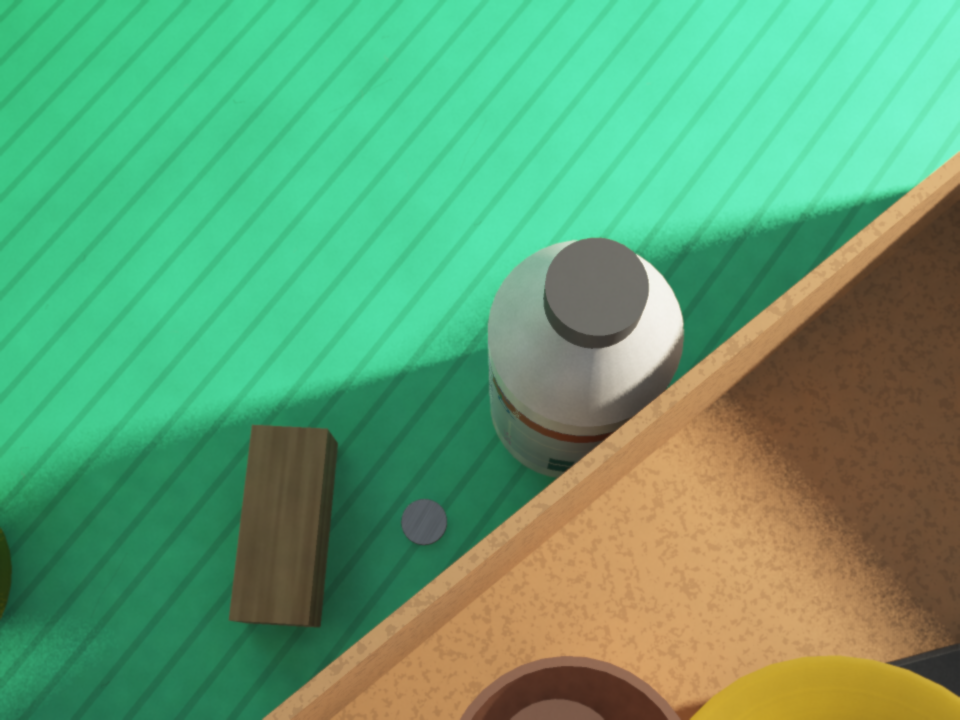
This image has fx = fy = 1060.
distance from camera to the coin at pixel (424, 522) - 42.4 cm
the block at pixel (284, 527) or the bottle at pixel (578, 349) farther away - the block
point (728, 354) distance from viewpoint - 31.9 cm
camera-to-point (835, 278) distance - 34.4 cm
